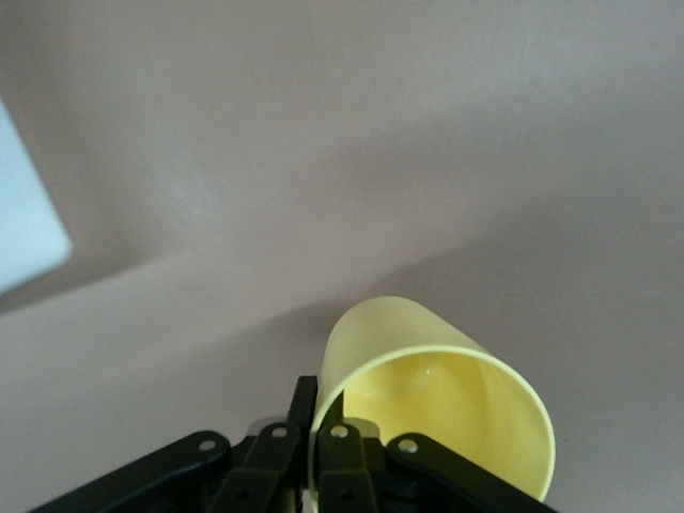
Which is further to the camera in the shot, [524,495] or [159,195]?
[159,195]

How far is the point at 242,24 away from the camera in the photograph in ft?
0.709

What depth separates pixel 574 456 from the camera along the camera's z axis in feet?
0.922

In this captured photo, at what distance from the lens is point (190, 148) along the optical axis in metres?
0.226

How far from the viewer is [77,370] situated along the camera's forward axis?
0.245 metres

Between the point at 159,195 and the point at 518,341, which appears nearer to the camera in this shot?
the point at 159,195

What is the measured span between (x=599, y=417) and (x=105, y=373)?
12.55 inches

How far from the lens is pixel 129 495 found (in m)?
0.091

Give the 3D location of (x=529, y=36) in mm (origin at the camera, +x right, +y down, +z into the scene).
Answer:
(102, -124, 227)

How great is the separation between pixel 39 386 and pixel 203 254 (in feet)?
0.424

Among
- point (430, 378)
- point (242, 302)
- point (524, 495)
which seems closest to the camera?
point (524, 495)

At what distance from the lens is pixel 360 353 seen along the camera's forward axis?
0.139 m

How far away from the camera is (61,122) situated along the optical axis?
219 mm

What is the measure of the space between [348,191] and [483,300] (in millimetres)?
106

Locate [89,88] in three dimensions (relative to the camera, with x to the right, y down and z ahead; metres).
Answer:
(-0.135, -0.091, 0.217)

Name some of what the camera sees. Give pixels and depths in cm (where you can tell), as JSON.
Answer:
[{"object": "clear box", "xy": [27, 210]}, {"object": "cup", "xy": [428, 374], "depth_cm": 22.0}]

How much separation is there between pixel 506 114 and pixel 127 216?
0.221 m

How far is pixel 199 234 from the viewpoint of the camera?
235mm
